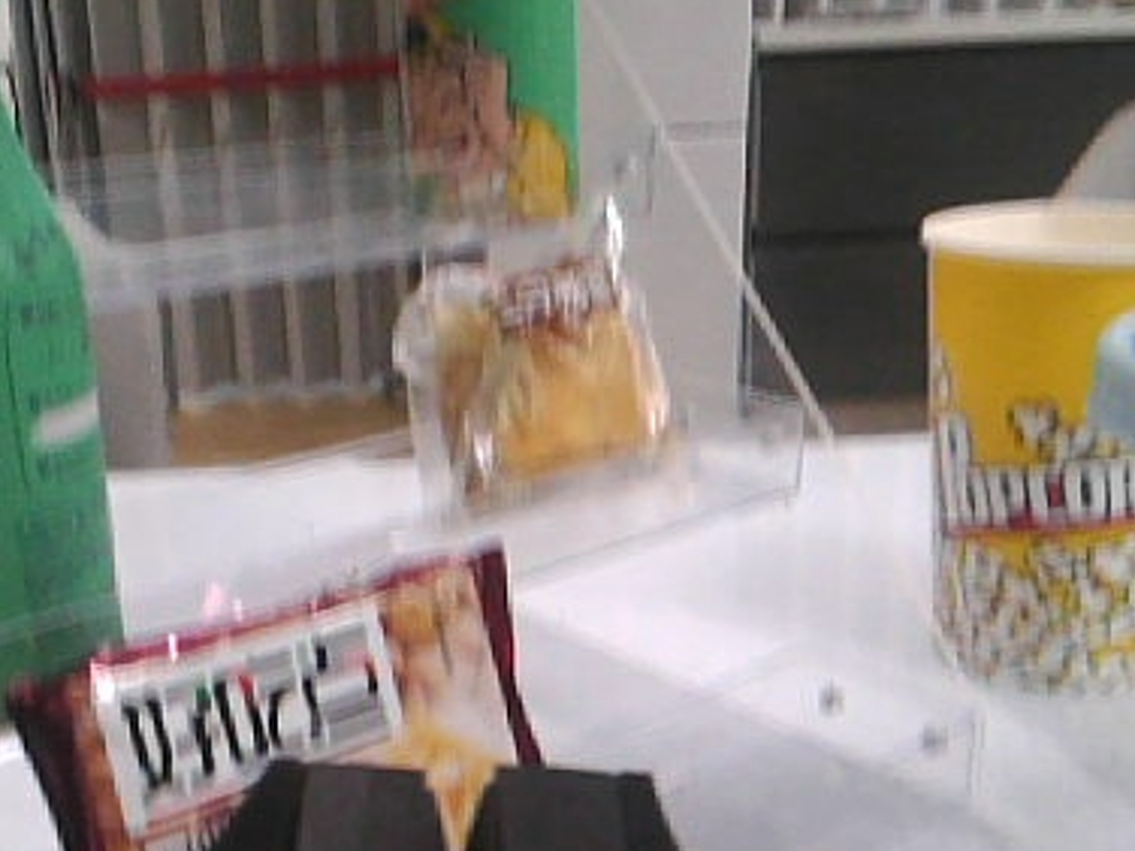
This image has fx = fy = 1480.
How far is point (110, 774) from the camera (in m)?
0.346
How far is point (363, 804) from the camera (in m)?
0.111
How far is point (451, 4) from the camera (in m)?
0.515
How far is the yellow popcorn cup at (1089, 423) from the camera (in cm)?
61.8
